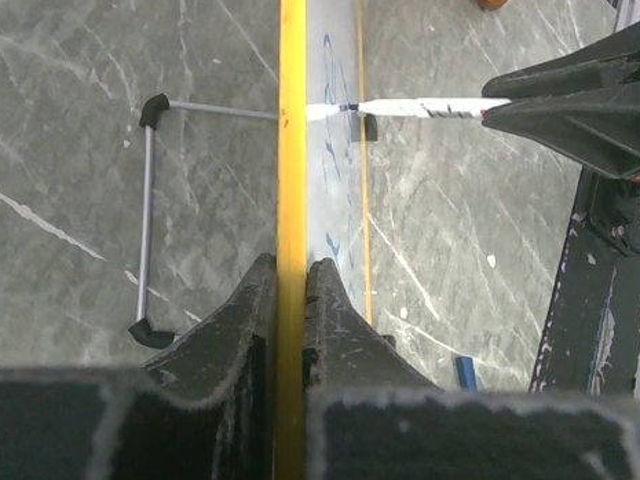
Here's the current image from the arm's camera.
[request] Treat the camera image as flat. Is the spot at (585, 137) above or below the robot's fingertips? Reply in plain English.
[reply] The spot at (585, 137) appears above the robot's fingertips in the camera image.
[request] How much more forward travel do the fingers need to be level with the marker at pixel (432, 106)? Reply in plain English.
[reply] Depth-wise, along the approach, the marker at pixel (432, 106) lies in front of the fingers by 14.3 cm.
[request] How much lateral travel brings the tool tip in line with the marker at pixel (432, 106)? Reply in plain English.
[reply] The sideways correction needed to align the end effector with the marker at pixel (432, 106) is 5.9 cm right.
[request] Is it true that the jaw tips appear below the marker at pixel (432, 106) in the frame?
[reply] Yes.
